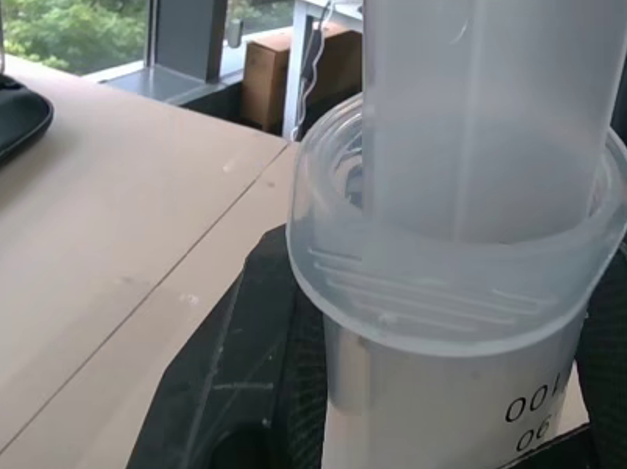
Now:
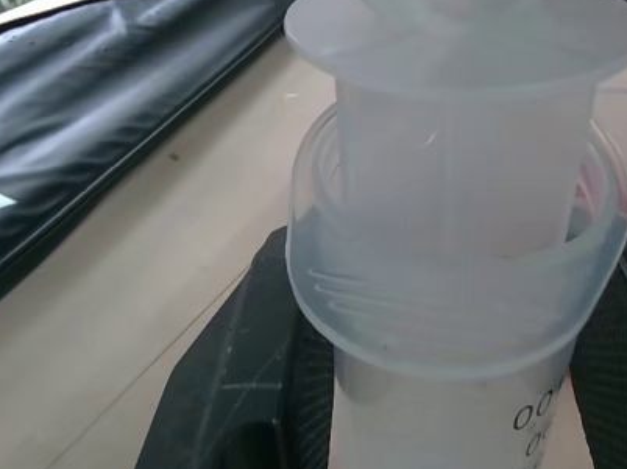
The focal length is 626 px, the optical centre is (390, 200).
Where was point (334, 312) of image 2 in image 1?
moved
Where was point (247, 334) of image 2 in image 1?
on the gripper
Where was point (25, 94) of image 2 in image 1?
out of view
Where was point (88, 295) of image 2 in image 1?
out of view
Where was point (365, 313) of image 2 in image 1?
moved
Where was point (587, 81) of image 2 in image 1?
moved
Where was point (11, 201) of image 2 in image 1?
out of view
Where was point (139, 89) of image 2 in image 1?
out of view
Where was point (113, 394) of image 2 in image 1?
out of view
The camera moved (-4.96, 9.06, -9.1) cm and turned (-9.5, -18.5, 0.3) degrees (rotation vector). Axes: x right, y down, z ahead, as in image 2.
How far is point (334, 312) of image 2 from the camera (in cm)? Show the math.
Match in image 1: it moved, so can't triangulate
Depth: about 7.0 cm
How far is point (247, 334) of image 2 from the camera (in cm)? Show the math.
Match in image 1: it moves with the camera, so can't triangulate
Depth: about 6.7 cm
